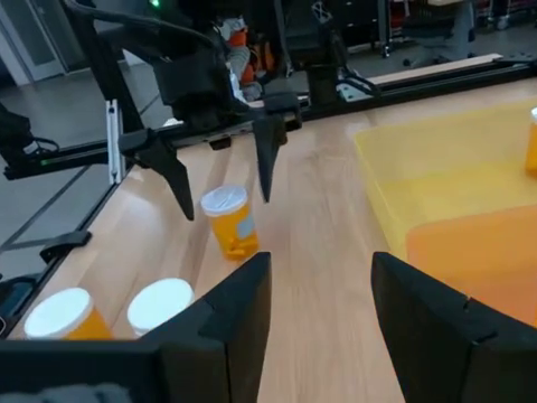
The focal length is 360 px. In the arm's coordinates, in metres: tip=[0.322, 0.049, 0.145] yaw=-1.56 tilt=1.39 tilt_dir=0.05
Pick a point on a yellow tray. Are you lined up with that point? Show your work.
Yellow tray: pixel (442, 162)
Going straight down, the gripper lands: below the image
Error right in the image ≈ 0.146 m
Error up in the image ≈ 0.306 m
Image right, in the arm's axes = (cos(yaw), sin(yaw)) = (cos(-1.56), sin(-1.56)) = (0.011, -1.000)
Image up, in the arm's axes = (-sin(yaw), cos(yaw)) = (1.000, 0.011)
Move = error right × image right + error up × image up = 0.146 × (0.011, -1.000) + 0.306 × (1.000, 0.011) = (0.308, -0.143) m
New position = tip + move = (0.322, 0.049) + (0.308, -0.143) = (0.630, -0.094) m
Length of the move = √(0.308² + (-0.143)²) = 0.340 m
Lined up (within 0.02 m)? 0.340 ≥ 0.02, so no
